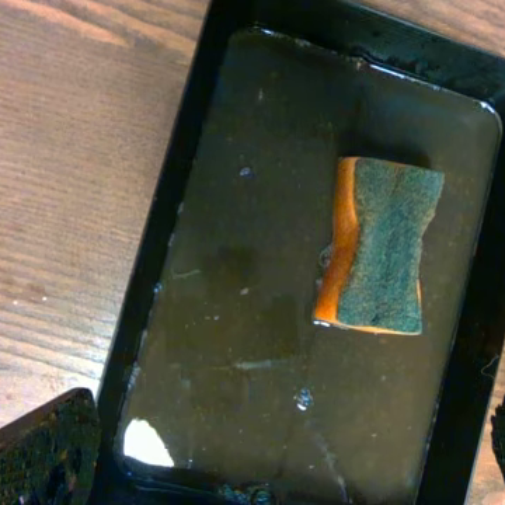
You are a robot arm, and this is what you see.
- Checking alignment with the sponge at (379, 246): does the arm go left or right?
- Right.
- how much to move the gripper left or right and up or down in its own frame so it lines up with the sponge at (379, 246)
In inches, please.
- Right 1.6 inches, down 1.0 inches.
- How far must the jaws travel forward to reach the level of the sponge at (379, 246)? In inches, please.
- 5.5 inches.
